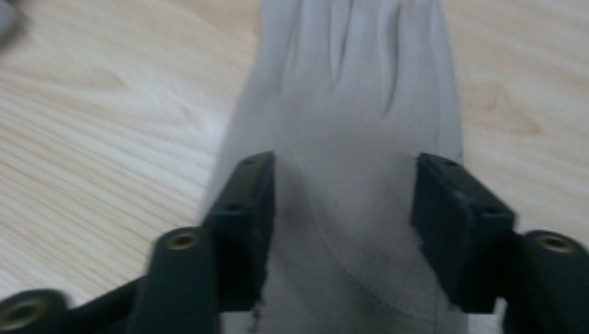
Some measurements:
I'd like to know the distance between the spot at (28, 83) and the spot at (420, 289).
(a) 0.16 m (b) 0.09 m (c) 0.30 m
a
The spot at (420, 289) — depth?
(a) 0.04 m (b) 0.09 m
b
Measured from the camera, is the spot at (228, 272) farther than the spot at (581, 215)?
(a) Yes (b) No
b
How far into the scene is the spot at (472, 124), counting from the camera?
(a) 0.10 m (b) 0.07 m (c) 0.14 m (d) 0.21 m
c
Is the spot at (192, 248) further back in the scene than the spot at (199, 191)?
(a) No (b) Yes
a
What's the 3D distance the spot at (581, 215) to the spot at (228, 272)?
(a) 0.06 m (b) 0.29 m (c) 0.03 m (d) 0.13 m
d
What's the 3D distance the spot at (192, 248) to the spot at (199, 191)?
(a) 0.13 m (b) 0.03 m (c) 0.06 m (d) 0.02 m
c
